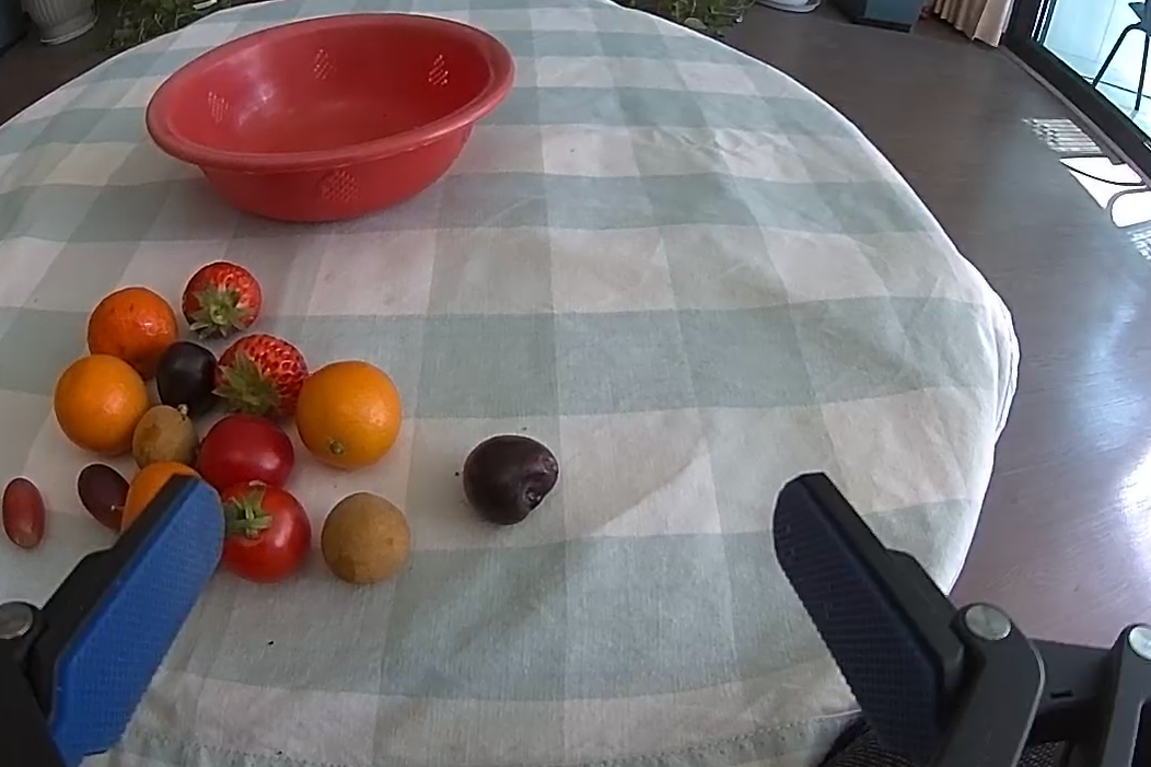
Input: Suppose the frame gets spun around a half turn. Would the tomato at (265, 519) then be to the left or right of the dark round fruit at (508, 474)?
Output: right
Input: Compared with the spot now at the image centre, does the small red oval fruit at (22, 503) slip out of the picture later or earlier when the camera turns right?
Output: earlier
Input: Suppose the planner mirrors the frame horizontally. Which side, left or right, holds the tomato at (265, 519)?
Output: right
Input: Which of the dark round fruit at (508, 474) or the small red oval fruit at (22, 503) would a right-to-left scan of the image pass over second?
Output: the small red oval fruit
